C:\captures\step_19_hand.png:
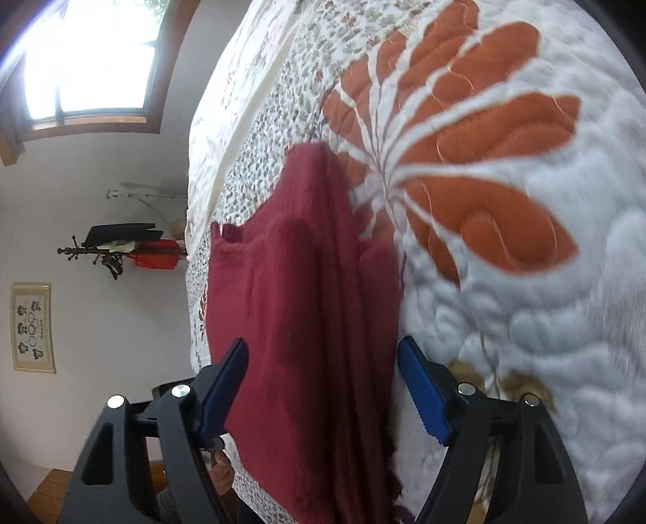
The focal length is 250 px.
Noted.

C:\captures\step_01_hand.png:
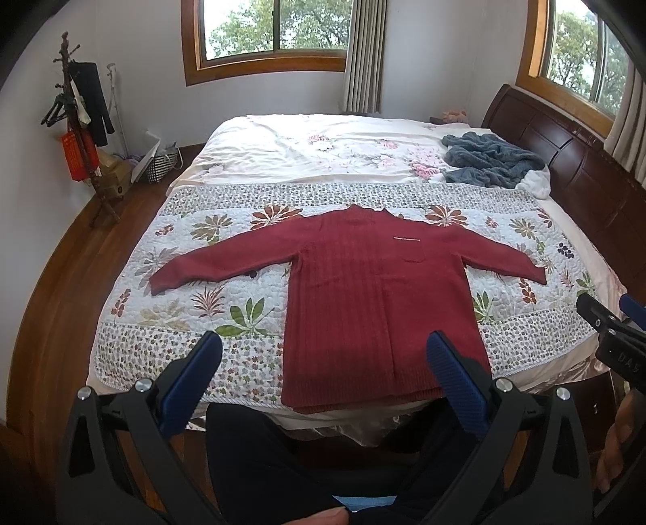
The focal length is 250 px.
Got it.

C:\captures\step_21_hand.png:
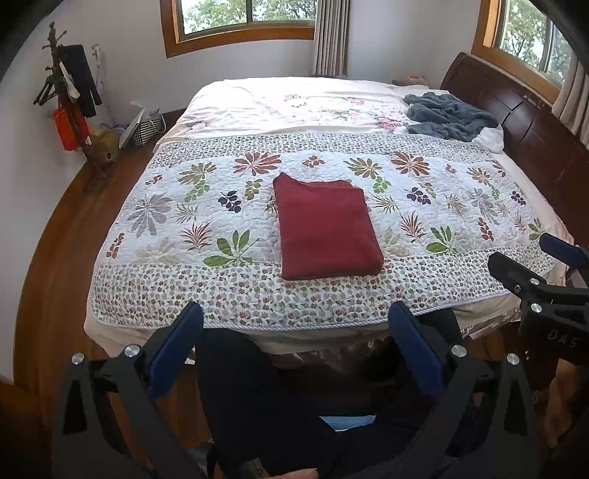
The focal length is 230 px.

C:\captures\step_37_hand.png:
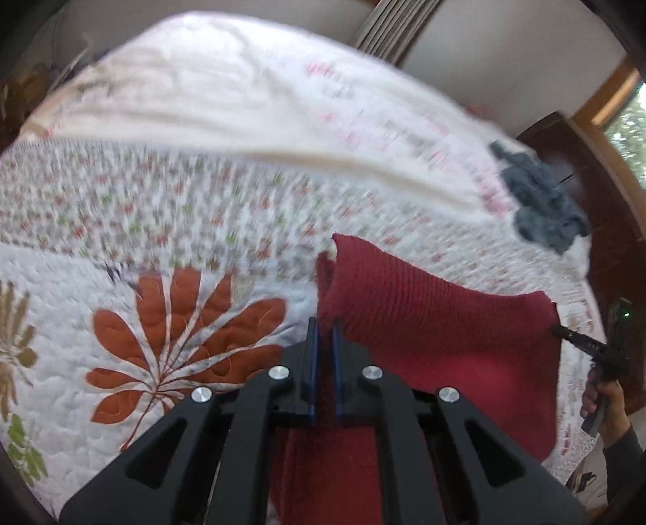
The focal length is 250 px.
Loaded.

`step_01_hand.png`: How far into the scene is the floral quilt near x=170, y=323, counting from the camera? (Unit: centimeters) Approximately 49 cm.
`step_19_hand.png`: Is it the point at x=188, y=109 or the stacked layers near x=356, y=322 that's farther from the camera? The point at x=188, y=109 is the more distant one.
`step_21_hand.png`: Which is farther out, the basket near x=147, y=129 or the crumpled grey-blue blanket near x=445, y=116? The basket is further.
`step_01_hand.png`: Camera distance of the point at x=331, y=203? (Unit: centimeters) I'd estimate 84 cm.
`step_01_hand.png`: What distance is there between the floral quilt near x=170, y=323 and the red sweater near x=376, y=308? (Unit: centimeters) It's about 48 cm.
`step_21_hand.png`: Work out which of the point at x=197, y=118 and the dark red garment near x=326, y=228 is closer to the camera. The dark red garment near x=326, y=228.
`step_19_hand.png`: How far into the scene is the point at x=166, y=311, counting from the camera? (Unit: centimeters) Looks like 205 cm.
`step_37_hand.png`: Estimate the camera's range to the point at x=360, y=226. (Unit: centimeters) The depth is 29 cm.
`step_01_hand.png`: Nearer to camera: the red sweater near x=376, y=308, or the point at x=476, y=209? The closer one is the red sweater near x=376, y=308.
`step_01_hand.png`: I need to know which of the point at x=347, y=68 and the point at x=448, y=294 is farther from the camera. Looks like the point at x=347, y=68.
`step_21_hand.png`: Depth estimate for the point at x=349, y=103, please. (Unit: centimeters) Around 113 cm.
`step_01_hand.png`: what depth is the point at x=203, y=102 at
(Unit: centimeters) Estimated at 176 cm.
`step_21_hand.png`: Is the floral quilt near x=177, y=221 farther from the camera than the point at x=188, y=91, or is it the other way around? It would be the point at x=188, y=91.
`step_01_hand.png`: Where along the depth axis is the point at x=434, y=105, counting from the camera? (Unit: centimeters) Maybe 182 cm.
